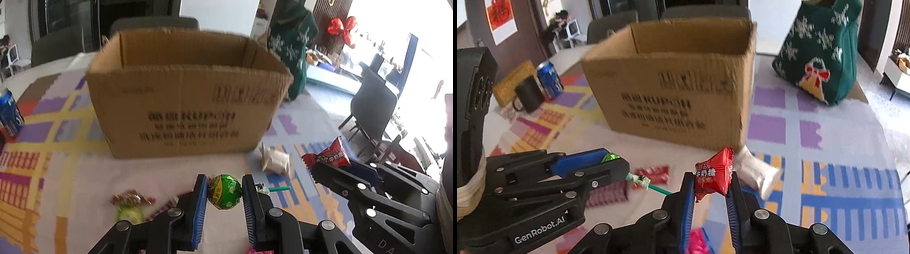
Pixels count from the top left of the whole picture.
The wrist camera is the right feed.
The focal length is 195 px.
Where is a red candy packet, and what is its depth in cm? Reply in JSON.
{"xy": [715, 174], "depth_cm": 10.6}
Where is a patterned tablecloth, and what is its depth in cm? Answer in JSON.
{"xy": [818, 160], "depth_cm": 25.6}
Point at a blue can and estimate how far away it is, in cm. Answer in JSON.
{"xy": [550, 80], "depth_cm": 41.5}
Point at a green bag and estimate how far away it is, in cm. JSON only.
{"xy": [821, 56], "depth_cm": 29.4}
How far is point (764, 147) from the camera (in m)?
0.283
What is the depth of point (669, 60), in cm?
18.7
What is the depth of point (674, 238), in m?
0.065
